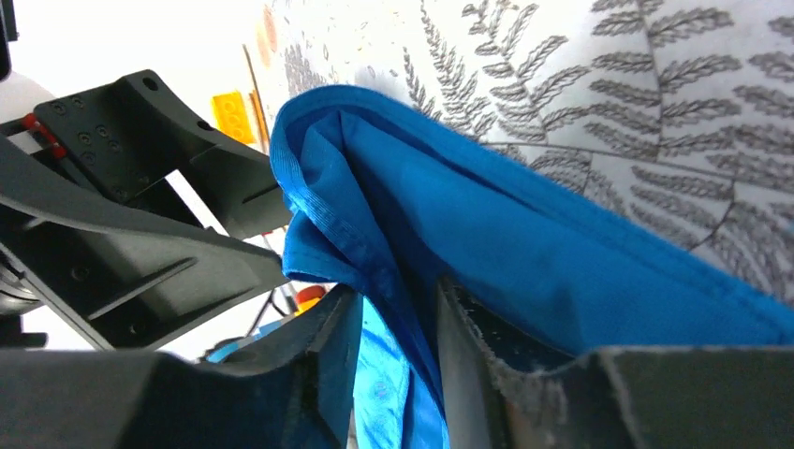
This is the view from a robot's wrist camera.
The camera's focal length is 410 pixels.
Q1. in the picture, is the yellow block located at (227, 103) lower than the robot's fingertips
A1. No

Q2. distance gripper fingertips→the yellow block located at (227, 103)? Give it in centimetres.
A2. Around 42.3 cm

